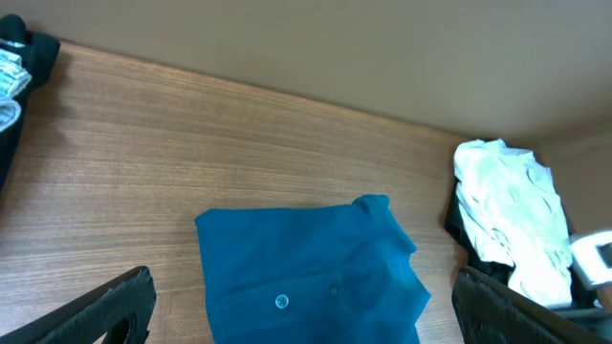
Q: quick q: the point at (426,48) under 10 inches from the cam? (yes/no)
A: no
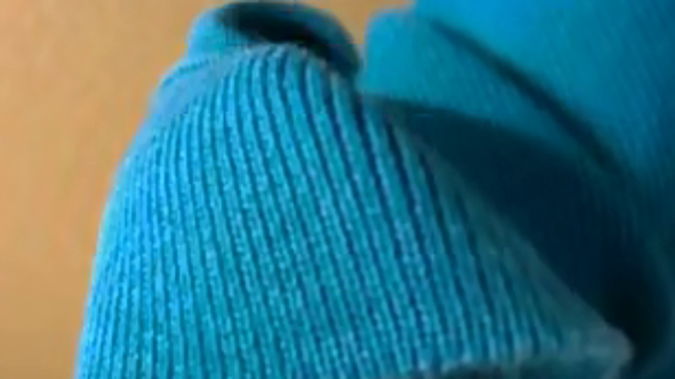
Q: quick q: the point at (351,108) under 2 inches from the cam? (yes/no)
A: no
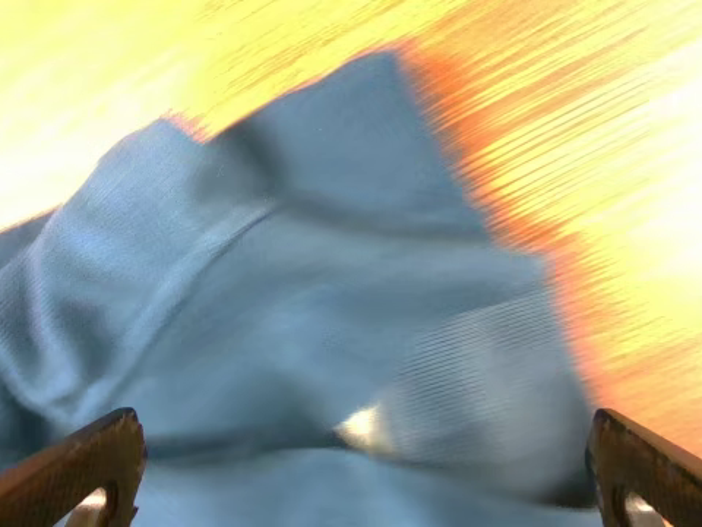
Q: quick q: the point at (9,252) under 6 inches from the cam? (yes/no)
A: no
